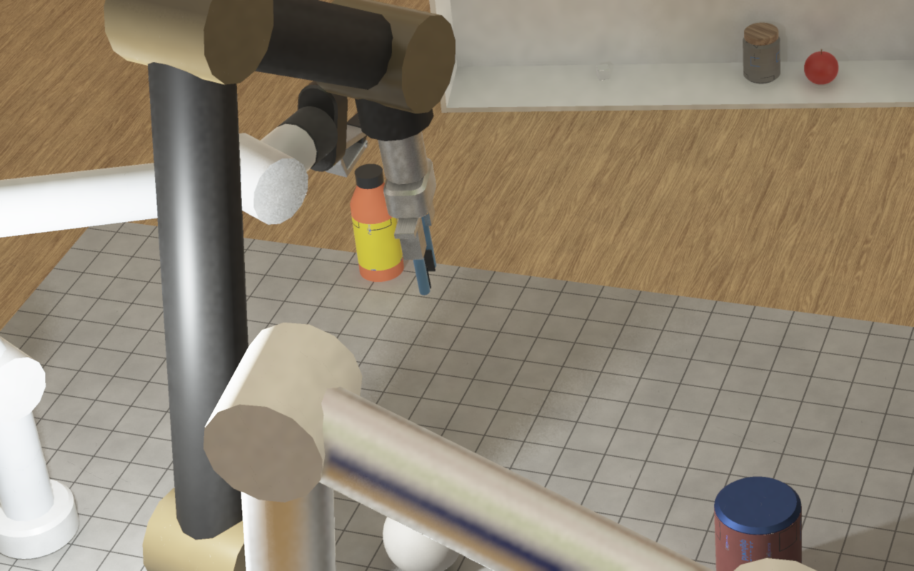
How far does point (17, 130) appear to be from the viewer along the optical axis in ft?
13.782

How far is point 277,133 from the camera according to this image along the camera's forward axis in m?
2.042

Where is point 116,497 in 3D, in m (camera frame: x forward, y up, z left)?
(2.150, -0.205, 0.329)

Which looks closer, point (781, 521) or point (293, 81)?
point (781, 521)

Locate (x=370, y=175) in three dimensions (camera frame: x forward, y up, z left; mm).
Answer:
(2348, 116, 92)

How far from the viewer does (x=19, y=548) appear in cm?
207.6

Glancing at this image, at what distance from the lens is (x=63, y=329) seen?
238.9 cm

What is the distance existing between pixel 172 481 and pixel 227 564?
1.060ft

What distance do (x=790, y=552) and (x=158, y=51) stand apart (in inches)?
26.93

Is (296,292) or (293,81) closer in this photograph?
(296,292)

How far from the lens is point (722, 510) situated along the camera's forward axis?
1890mm

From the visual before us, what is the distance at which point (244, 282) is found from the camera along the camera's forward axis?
1.795 metres

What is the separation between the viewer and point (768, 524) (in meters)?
1.870

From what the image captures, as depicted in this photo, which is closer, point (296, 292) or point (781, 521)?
point (781, 521)

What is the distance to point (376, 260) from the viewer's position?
2.391 meters

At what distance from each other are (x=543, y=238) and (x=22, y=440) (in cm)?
180.8

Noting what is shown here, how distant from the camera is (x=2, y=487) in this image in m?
2.061

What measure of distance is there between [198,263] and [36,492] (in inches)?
16.67

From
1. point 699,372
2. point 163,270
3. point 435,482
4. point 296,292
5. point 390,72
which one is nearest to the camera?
point 435,482

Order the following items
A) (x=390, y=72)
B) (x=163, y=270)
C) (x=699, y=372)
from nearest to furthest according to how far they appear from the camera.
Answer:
(x=163, y=270) → (x=390, y=72) → (x=699, y=372)

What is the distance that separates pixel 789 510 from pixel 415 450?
446 millimetres

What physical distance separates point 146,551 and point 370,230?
578 mm

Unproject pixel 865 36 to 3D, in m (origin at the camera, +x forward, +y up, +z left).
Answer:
(4.075, 0.457, -0.747)
